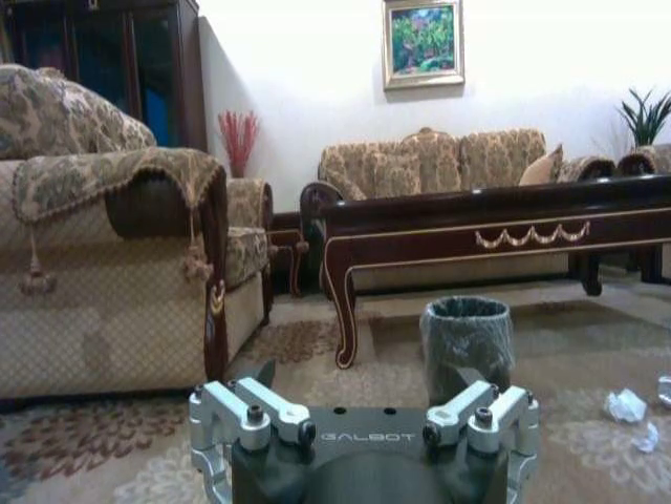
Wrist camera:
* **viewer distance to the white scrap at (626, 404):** 0.89 m.
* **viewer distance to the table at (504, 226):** 1.33 m.
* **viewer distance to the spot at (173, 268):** 1.17 m.
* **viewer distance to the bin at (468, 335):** 0.82 m.
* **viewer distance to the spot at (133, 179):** 1.01 m.
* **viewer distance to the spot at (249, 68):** 3.29 m.
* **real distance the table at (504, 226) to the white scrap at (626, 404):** 0.59 m.
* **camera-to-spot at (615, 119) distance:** 3.21 m.
